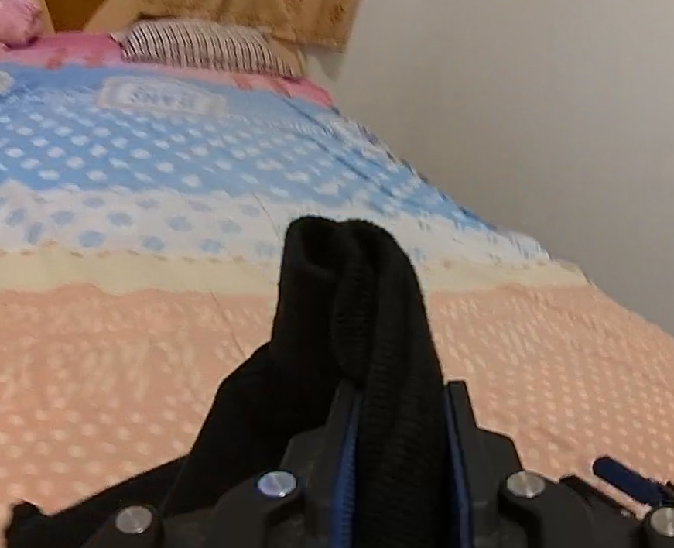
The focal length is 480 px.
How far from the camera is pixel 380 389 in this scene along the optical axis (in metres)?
0.103

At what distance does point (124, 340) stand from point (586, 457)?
0.402 meters

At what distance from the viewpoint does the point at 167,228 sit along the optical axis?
528 millimetres

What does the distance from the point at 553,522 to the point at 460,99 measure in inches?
73.54

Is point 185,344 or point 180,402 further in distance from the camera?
point 185,344

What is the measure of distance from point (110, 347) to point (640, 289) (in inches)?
54.24

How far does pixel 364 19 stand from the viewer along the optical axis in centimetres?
183.4

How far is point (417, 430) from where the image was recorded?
97 mm

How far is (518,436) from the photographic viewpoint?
1.197 feet

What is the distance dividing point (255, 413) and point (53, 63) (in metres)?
1.280

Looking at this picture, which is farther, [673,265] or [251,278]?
[673,265]

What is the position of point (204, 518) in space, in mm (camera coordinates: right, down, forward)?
(-25, 44, 76)

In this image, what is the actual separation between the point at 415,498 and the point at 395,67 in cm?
216.2

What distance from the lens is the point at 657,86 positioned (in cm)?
107.1

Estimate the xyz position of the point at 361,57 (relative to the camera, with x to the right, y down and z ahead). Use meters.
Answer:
(0.087, -0.952, 1.939)

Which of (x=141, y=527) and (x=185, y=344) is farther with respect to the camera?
(x=185, y=344)

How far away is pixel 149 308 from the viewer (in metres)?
0.406

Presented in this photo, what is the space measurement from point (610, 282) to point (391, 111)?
1.291 metres

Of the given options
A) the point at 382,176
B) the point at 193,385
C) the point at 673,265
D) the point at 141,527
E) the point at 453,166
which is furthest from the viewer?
the point at 453,166

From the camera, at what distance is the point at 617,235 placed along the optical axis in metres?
1.257

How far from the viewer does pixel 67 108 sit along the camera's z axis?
76.2 cm

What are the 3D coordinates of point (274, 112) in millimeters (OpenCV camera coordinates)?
(-158, -385, 1093)

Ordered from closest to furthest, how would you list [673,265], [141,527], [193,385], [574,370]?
[141,527] → [193,385] → [574,370] → [673,265]
